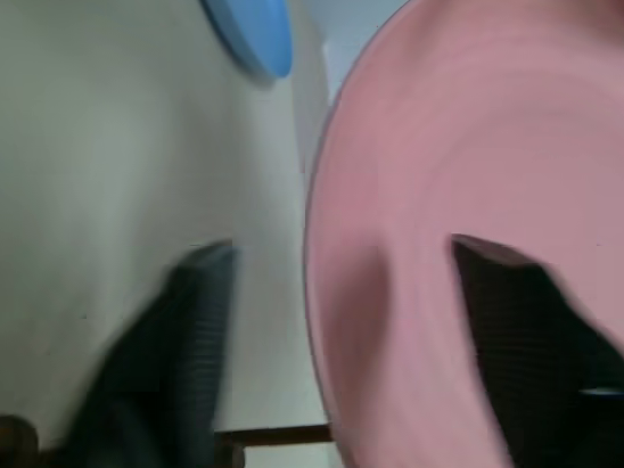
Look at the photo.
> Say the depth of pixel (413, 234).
approximately 12.8 centimeters
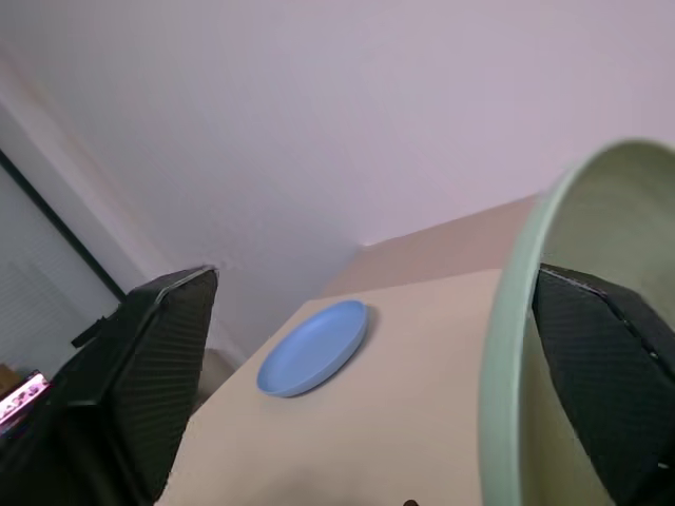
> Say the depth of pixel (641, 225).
approximately 13.2 centimeters
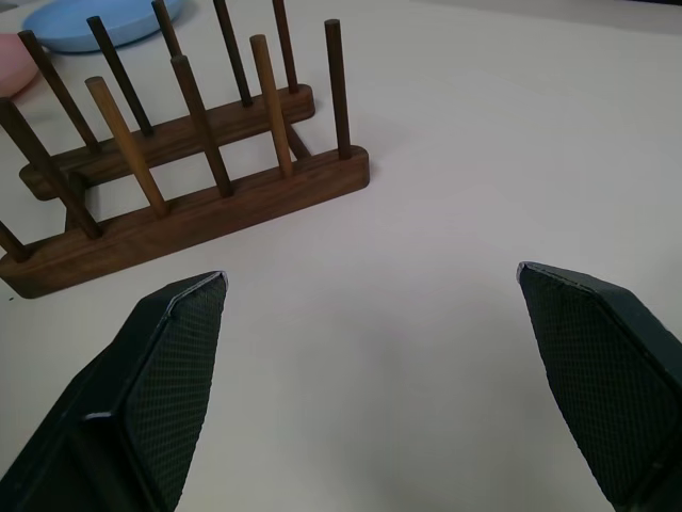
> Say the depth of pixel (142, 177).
approximately 21.0 centimeters
